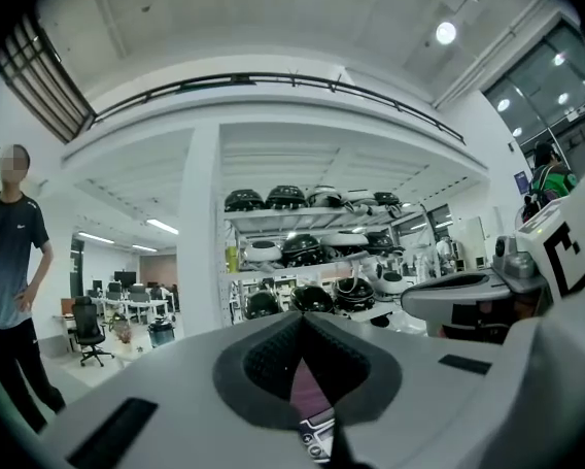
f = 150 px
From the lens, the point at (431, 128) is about 1.46 meters away.
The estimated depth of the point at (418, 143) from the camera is 1.43 meters.
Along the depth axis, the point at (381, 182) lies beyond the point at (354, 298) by 1.68 meters.
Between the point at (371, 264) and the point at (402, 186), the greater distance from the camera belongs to the point at (402, 186).
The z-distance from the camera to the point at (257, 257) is 1.02 meters.
